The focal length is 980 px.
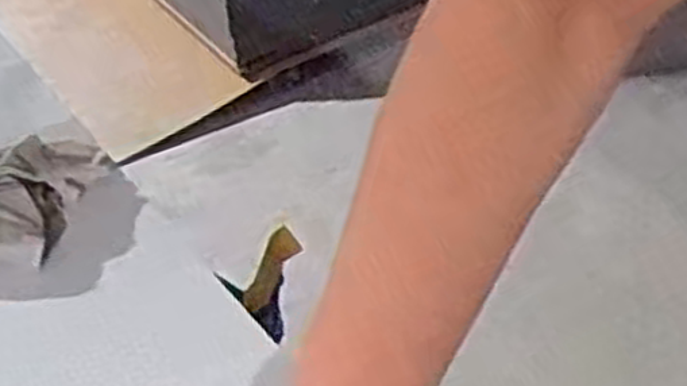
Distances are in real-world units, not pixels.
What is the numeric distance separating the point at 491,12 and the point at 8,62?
0.611m

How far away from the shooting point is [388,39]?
229.3 centimetres

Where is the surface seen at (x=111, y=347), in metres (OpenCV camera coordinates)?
(-0.144, 0.096, 0.605)

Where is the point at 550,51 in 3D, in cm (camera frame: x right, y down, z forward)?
(7.9, -5.4, 37.6)

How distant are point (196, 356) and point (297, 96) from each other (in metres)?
1.603

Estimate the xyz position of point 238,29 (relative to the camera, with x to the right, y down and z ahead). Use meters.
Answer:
(-0.227, -0.353, 2.100)

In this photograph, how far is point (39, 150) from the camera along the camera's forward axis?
0.688 meters

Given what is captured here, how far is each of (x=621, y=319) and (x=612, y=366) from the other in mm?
102

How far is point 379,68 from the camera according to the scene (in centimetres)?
226.7

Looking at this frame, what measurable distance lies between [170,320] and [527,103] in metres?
0.316

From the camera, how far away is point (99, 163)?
2.380ft

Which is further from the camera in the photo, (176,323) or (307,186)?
(307,186)

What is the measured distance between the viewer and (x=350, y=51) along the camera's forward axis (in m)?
2.269

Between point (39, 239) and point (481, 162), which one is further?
point (39, 239)

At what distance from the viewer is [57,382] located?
58.7 centimetres

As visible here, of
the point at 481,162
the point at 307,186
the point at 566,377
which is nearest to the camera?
the point at 481,162

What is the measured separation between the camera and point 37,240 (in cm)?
64.9

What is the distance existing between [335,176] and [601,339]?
2.079 ft

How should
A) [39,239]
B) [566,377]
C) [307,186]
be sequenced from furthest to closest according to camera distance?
1. [307,186]
2. [566,377]
3. [39,239]

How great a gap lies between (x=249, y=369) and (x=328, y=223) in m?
1.403

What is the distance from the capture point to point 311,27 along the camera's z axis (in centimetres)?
219.2

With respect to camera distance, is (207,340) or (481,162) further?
(207,340)

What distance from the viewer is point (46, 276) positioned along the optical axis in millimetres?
676
